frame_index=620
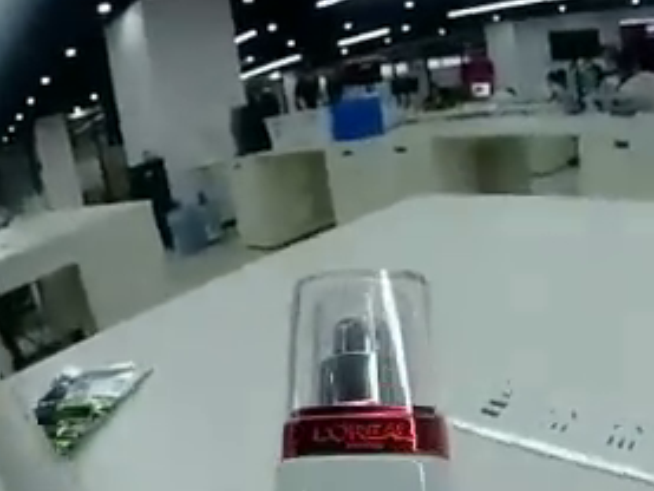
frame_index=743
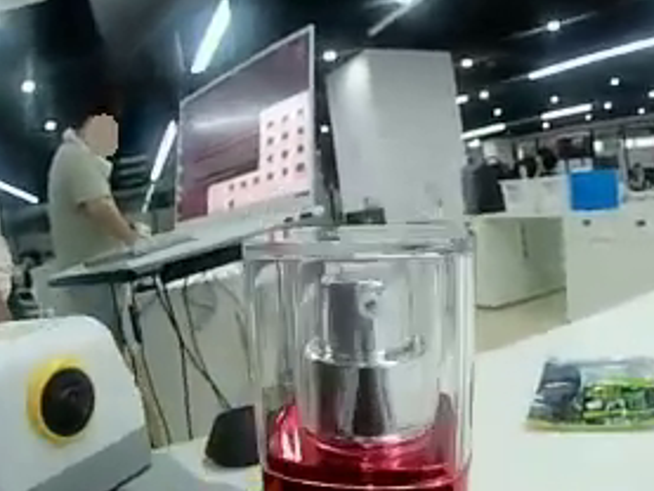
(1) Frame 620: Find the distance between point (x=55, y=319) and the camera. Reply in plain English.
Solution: Around 205.9 cm.
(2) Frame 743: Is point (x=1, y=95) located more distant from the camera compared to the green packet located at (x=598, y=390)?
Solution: Yes
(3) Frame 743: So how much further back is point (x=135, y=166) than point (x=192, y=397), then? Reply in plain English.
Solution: The gap is 309.8 cm.
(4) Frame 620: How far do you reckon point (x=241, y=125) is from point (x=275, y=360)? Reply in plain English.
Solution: About 345.7 cm.
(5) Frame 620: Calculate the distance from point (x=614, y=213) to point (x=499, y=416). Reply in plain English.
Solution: It's about 49.8 cm.
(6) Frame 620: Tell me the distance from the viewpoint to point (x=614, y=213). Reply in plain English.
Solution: The depth is 63.3 cm.
